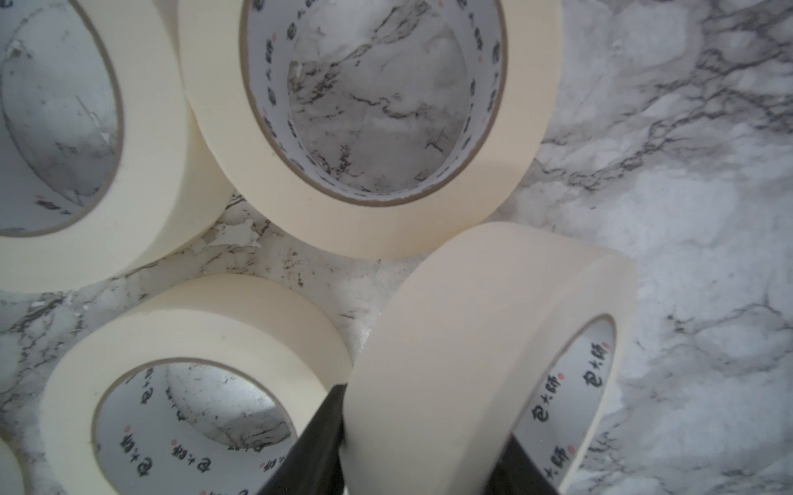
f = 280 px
> Which direction, up or down in its own view, must the hand go to point right at the roll located at (238, 36)?
up
> Left or right of the gripper: the roll located at (238, 36)?
left
